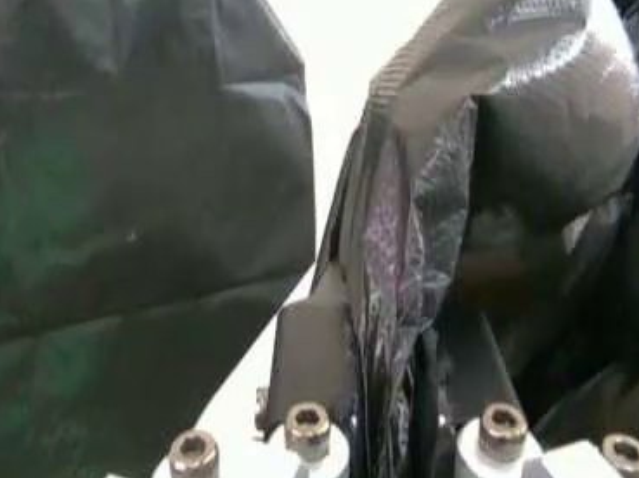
1. What's the spatial distance between the point at x=239, y=73 and the point at x=127, y=135, in cm? Answer in JSON.
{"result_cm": 8.8}
2. Estimate the true distance between the point at x=52, y=127 and the point at x=312, y=328. Give it in cm. Answer in JSON.
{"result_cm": 30.1}
3. How much distance separates the camera from the point at x=239, y=73, in cm? Answer in JSON.
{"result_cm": 41.5}
4. Kindly provide the distance between the point at x=113, y=174 and the point at x=262, y=271. Give it in cm. Answer in JSON.
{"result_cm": 12.9}
5. camera to the point at x=286, y=44 distance pls
Give it in cm. Answer in JSON.
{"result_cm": 43.9}
6. How far does the point at x=312, y=328 lie from the point of view of this shot, in cm? Answer in JSON.
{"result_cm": 10.8}
7. For this image, determine the depth of the point at x=262, y=271. Give it in cm. Answer in JSON.
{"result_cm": 45.2}
